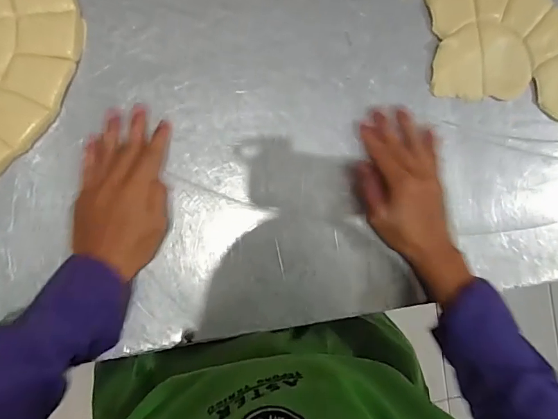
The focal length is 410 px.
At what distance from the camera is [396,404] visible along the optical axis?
242 millimetres

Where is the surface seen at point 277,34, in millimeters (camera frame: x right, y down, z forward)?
(0, -177, 406)

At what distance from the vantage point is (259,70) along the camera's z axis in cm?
40.7

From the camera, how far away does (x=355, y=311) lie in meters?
0.405

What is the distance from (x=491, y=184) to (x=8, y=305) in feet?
1.563

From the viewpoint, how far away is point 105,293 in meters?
0.360

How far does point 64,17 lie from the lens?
1.273 feet

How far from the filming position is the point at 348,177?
0.403 metres

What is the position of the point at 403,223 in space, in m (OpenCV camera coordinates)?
(0.114, 0.012, 0.365)

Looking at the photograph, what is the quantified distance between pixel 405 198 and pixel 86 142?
0.977 feet

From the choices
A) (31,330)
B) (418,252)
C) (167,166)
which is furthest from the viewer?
(167,166)

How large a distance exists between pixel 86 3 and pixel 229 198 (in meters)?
0.229

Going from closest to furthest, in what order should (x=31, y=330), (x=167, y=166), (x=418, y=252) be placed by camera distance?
(x=31, y=330)
(x=418, y=252)
(x=167, y=166)

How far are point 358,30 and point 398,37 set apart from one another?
43mm

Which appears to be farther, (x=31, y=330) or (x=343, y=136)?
(x=343, y=136)

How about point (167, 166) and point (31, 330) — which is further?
point (167, 166)

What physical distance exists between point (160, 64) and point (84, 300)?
0.733ft

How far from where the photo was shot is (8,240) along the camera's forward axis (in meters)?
0.400

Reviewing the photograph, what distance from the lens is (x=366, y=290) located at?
1.329 ft

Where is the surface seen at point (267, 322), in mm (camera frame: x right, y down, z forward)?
(-9, 108, 406)

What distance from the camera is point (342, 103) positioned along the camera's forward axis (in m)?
0.407

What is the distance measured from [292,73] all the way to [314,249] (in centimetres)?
17.8

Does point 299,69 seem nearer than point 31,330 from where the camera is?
No
